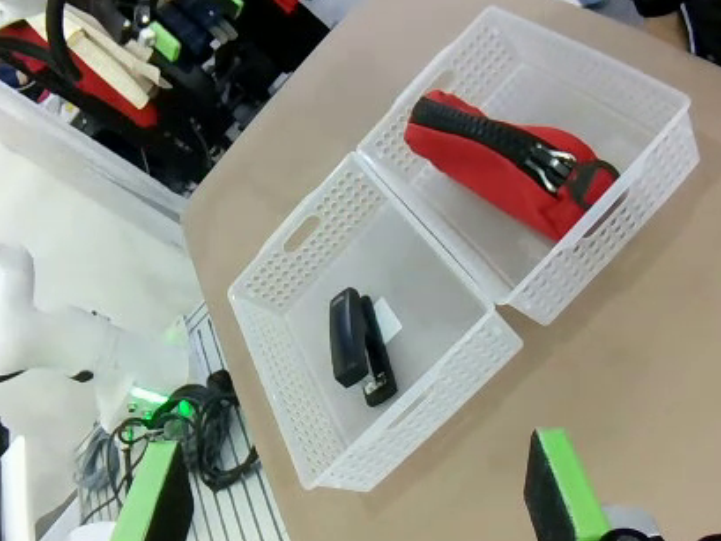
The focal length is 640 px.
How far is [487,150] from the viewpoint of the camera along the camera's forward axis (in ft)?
1.766

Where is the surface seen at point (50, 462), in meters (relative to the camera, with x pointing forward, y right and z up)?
(2.371, -1.288, -0.802)

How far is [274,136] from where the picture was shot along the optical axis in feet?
3.168

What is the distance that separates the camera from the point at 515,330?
525mm

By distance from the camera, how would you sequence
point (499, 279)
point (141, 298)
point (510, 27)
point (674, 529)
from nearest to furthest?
1. point (674, 529)
2. point (499, 279)
3. point (510, 27)
4. point (141, 298)

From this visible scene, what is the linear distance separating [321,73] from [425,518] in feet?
2.296

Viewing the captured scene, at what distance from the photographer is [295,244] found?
29.21 inches

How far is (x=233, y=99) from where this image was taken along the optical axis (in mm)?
3171

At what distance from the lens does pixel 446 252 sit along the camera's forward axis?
521 mm

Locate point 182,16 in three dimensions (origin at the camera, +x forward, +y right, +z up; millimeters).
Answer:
(1822, -548, 785)

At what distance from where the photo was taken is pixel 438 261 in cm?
61.7

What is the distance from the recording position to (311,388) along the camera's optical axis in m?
0.635

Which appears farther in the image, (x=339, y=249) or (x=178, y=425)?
(x=178, y=425)

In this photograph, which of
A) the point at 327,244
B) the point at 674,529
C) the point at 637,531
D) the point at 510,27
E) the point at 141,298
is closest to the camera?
the point at 637,531

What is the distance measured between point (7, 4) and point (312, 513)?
2.098 feet

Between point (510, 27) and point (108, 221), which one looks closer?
point (510, 27)

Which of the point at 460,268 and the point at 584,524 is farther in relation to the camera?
the point at 460,268

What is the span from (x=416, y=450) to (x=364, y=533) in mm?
88

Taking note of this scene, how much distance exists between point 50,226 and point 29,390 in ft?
2.417

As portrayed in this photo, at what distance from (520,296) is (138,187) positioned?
6.849 ft

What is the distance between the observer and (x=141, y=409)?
3.272 ft

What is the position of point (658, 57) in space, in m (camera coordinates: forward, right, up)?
(0.543, 0.285, 0.203)
